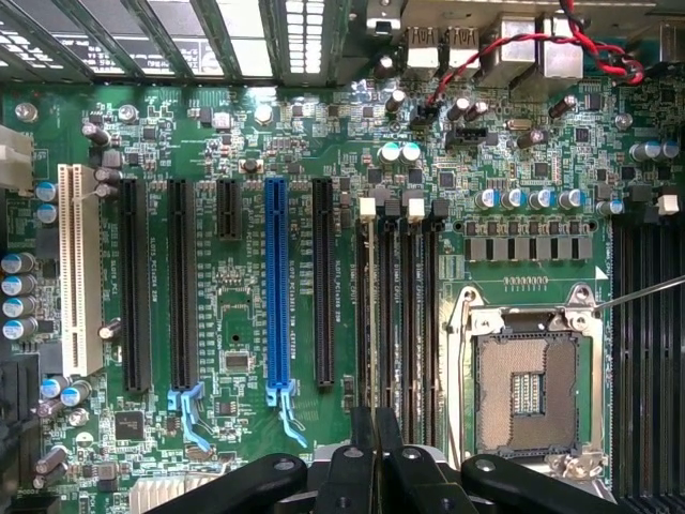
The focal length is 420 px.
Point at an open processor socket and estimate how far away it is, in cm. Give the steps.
Pixel: (531, 380)
Edges: (446, 383), (603, 381)
Apparent size = √((603 − 446)² + (383 − 381)²) = 157 px
True size ≈ 7.9 cm
Distance from the camera = focal length × true size ÷ apparent size = 420 × 7.9 ÷ 157 = 21.1 cm
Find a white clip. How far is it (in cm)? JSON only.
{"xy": [369, 207], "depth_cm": 17.5}
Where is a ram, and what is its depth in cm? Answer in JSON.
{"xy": [371, 320], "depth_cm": 19.2}
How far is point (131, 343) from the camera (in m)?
0.18
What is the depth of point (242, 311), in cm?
19.0
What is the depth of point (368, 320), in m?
0.19
